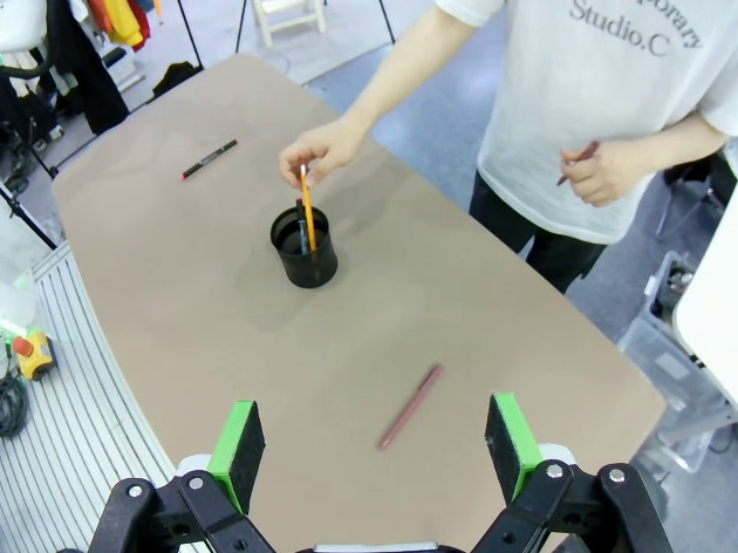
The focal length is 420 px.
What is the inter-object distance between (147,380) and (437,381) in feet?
1.426

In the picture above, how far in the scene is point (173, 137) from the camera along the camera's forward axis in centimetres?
83.1

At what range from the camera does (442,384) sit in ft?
1.827

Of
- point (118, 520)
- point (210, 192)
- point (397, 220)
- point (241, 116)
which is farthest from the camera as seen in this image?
point (241, 116)

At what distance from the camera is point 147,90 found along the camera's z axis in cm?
248.4

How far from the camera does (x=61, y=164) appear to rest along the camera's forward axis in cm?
221.1

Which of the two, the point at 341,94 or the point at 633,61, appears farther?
the point at 341,94

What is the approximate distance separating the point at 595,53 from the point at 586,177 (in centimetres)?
17.4

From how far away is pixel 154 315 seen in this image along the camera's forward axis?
24.80 inches

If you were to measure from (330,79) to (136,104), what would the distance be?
134.3 centimetres

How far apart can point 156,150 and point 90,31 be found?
133.8 cm

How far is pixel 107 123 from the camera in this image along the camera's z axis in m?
1.739

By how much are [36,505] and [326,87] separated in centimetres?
240.2

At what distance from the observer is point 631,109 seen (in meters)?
0.477

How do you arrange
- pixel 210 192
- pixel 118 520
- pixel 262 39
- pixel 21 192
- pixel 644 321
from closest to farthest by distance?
pixel 118 520, pixel 210 192, pixel 644 321, pixel 21 192, pixel 262 39

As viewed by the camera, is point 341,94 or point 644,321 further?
point 341,94

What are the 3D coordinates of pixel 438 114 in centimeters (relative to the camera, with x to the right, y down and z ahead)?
(37.7, -88.1, 217.5)

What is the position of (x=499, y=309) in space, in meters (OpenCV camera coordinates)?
(0.192, 0.048, 0.604)

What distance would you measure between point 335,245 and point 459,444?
0.354 m

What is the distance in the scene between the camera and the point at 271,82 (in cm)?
89.5

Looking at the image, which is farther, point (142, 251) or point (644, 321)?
point (644, 321)

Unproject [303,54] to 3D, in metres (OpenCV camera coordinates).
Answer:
(-0.428, -1.470, 2.531)

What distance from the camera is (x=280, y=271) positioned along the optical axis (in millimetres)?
655
